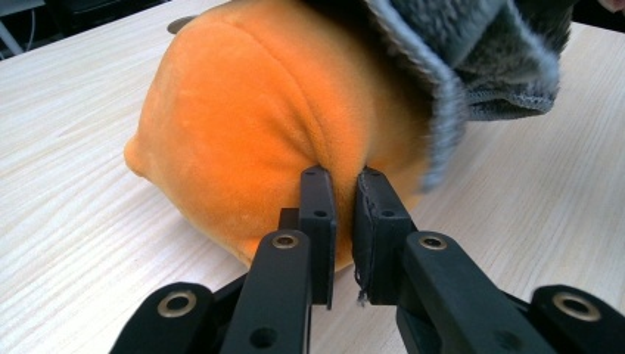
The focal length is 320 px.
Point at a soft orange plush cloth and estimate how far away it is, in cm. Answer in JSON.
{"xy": [280, 95], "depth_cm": 9.5}
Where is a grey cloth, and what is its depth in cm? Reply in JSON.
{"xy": [465, 42], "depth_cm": 11.0}
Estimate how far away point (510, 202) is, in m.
0.182
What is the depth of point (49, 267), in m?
0.165
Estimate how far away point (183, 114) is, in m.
0.105
